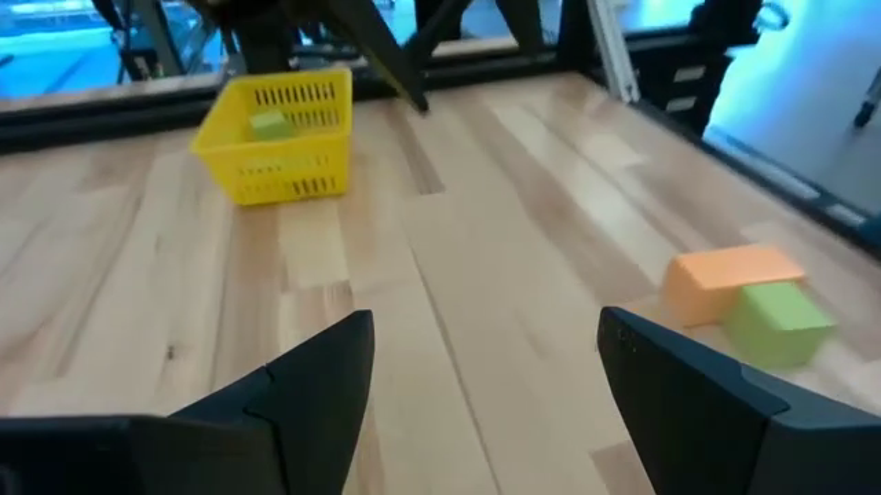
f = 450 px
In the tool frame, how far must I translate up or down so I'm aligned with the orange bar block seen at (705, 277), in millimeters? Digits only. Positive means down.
36
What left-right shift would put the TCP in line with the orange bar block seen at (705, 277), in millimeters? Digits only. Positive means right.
126
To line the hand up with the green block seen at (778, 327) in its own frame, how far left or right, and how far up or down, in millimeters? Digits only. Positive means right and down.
[145, 48]
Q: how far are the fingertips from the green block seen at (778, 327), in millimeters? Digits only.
174
